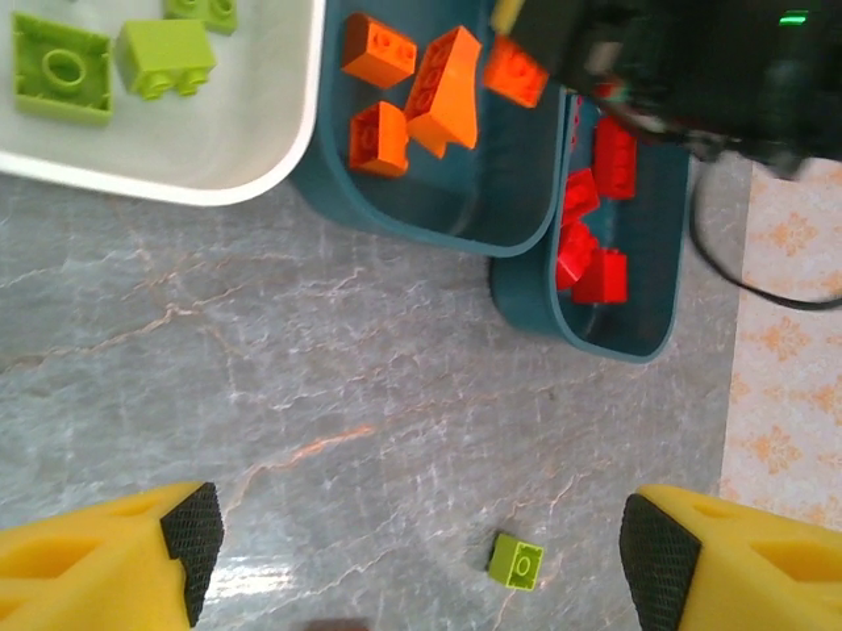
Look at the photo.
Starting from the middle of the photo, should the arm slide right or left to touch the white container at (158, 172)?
Left.
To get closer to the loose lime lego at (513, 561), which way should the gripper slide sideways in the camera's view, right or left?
Right.
